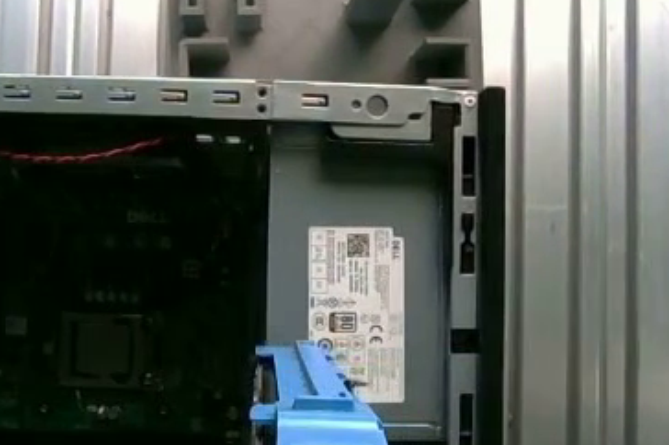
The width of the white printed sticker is 4.1 centimetres.
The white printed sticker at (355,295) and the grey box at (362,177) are 5.2 centimetres apart.
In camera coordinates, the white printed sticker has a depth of 32.1 centimetres.
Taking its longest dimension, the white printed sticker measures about 6.6 centimetres.
